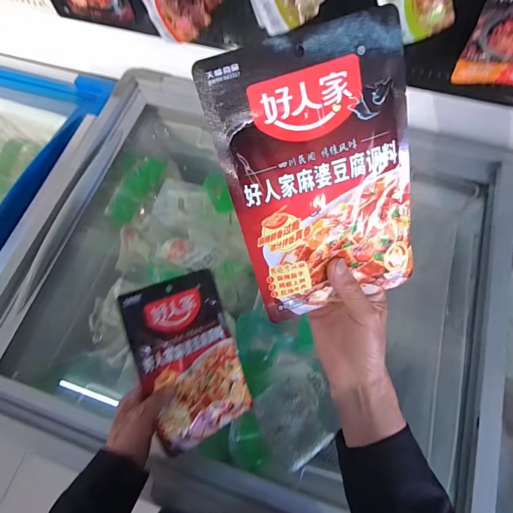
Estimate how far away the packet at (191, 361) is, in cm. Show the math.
Edges: (160, 282), (211, 435)
Real size ≈ 25.0 cm
Apparent size = √((211 − 160)² + (435 − 282)²) = 161 px
Focal length ≈ 340 px
Distance from the camera = focal length × real size / apparent size = 340 × 25.0 / 161 = 52.8 cm
